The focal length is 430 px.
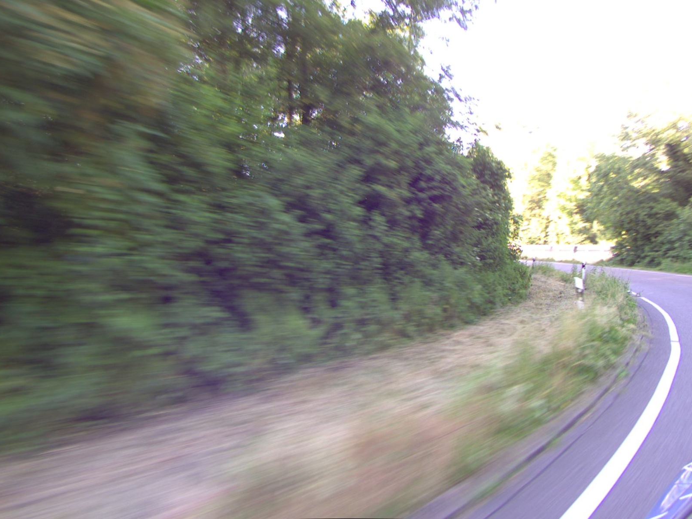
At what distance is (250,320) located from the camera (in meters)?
6.76

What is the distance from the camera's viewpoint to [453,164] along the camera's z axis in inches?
436

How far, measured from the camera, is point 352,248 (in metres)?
8.01

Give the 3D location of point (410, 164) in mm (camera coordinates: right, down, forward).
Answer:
(1549, -2200, 10304)

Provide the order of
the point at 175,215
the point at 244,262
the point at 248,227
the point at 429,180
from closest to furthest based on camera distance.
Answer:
the point at 175,215 → the point at 244,262 → the point at 248,227 → the point at 429,180

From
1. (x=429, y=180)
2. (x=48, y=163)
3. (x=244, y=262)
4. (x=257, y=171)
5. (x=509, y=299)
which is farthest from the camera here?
(x=509, y=299)

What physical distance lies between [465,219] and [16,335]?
10.2 metres

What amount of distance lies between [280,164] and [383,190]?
283 centimetres

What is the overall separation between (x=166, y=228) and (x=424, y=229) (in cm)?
681

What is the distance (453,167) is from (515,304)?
5.32 metres

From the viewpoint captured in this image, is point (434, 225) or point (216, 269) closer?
point (216, 269)

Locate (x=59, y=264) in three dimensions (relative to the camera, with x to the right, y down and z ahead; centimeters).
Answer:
(-301, 5, 456)

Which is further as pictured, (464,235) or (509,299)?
(509,299)

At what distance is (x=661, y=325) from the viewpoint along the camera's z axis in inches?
366

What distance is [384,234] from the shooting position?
382 inches

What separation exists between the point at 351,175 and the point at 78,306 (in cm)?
560

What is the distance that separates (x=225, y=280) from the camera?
6843 millimetres

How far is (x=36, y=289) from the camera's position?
4.93m

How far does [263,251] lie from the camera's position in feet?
22.5

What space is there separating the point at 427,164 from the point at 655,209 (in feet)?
95.7

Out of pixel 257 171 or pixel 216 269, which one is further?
pixel 257 171

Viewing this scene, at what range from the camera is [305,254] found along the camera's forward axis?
736 cm

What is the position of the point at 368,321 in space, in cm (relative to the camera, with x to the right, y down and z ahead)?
(43, 111, 801)
